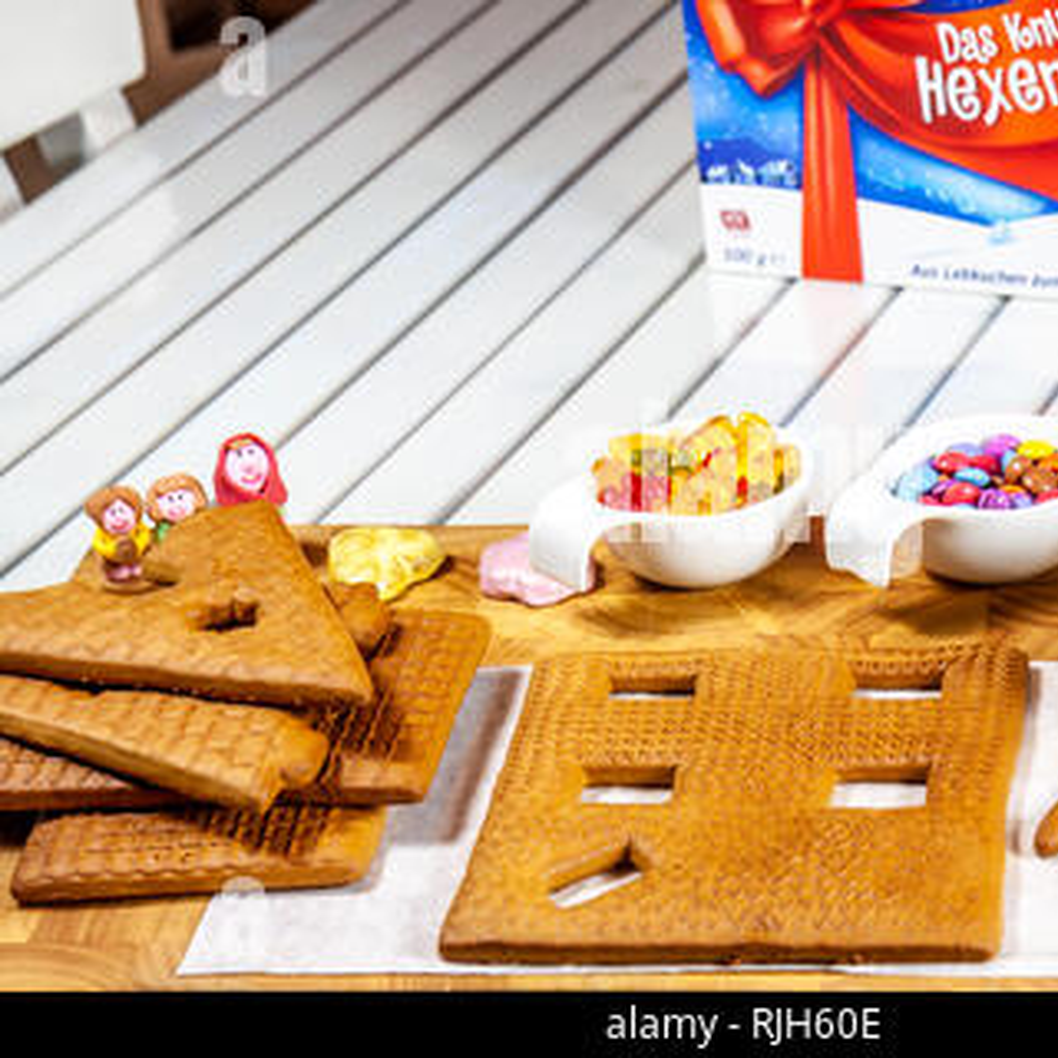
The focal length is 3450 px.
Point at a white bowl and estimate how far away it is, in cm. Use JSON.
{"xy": [669, 533], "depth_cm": 117.4}
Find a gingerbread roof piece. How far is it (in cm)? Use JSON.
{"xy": [752, 811], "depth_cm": 106.9}
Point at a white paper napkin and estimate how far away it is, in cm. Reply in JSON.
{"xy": [474, 762], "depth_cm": 111.7}
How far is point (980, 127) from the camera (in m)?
1.445
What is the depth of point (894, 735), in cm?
109.8
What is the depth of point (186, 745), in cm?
106.1
